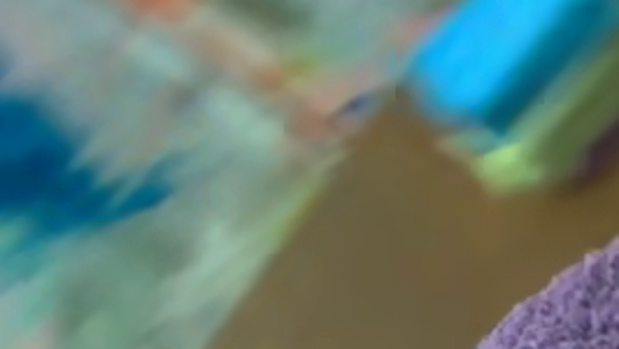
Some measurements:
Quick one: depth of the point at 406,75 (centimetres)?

91.6 centimetres

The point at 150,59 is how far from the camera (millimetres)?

882 millimetres

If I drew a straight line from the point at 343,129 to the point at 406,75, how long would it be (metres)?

0.099 metres

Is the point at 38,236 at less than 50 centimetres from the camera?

no

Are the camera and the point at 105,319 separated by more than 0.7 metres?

yes

